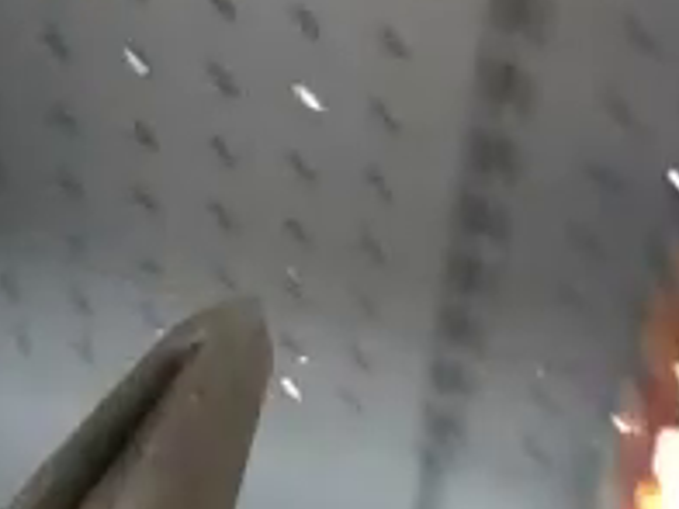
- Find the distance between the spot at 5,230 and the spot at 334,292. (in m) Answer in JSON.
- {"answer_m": 0.114}
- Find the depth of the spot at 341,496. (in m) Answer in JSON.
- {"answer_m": 0.428}
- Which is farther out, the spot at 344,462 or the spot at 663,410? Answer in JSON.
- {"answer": "spot at 344,462"}
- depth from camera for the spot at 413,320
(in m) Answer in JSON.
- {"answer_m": 0.408}
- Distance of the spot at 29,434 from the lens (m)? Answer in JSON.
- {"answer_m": 0.448}
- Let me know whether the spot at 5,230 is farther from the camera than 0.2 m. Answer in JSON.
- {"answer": true}
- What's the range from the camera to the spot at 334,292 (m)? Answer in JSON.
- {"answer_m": 0.411}
